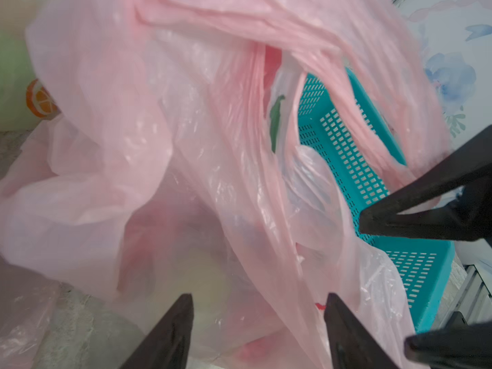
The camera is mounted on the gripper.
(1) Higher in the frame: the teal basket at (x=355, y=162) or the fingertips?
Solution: the teal basket at (x=355, y=162)
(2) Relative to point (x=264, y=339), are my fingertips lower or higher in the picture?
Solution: higher
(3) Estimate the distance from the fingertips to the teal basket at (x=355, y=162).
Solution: 40.4 centimeters
